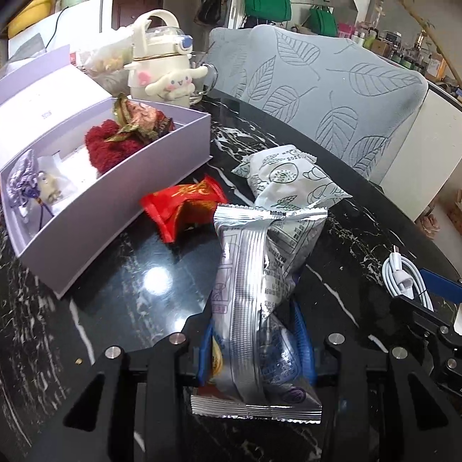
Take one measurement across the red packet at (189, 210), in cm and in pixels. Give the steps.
Physical size ≈ 3.7 cm
Edge pixels: (175, 185), (197, 225)
Size in the image = √((197 − 175)² + (225 − 185)²) = 46 px
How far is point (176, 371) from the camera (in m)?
0.062
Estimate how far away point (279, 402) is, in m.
0.076
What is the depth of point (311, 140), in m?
0.316
